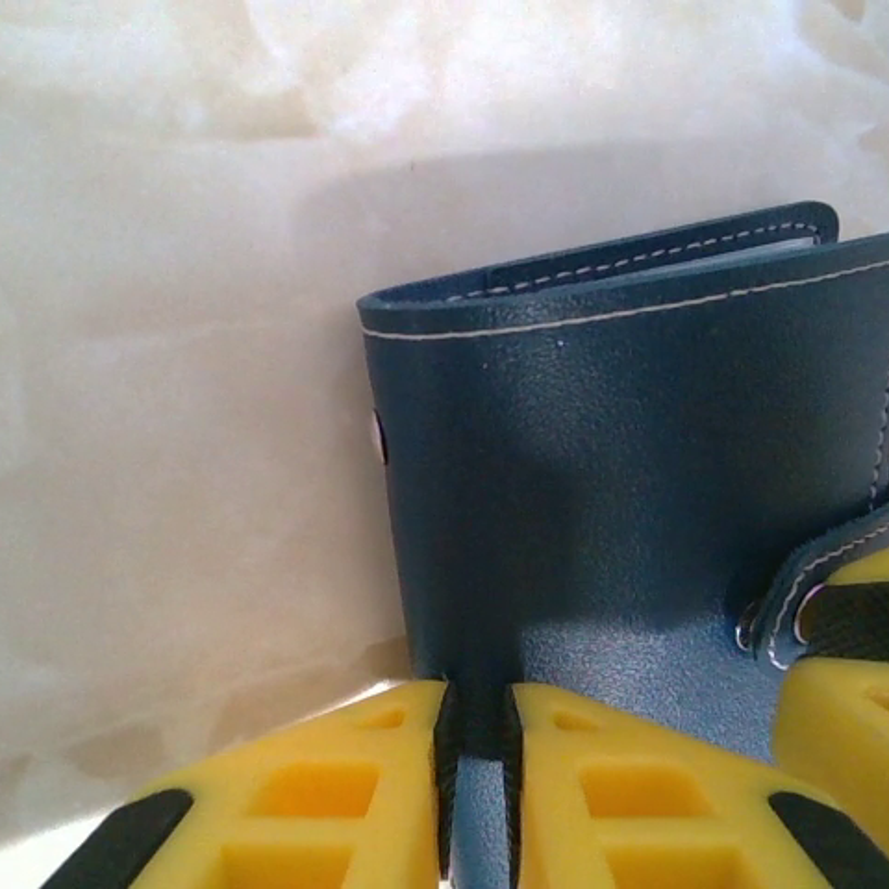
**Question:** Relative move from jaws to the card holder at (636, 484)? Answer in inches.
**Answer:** 0.7 inches right, 1.2 inches up and 0.3 inches forward

